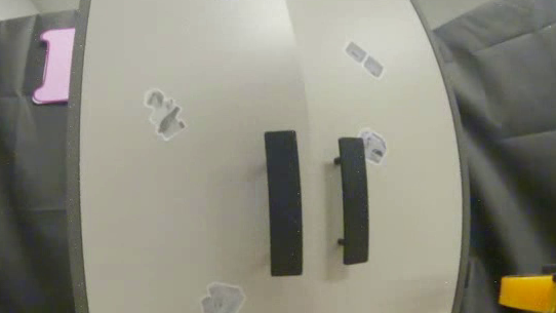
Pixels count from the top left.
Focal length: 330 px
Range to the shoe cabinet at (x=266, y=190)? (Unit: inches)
approx. 13.5 in
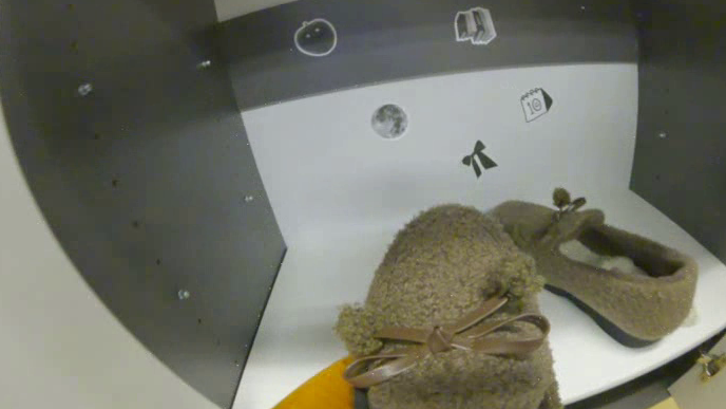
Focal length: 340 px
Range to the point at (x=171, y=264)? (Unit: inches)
approx. 8.5 in
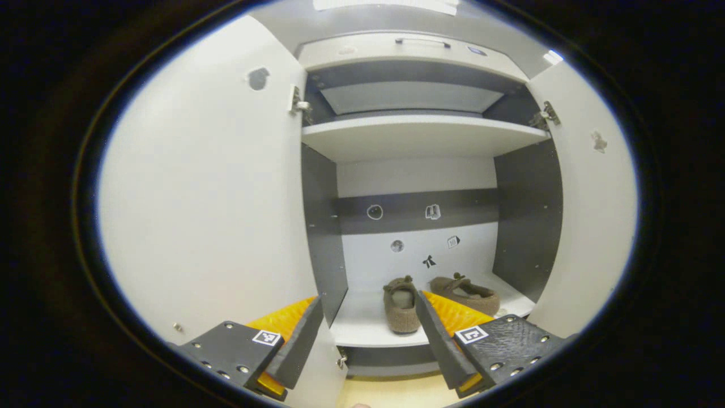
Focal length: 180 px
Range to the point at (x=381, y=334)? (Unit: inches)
approx. 11.3 in
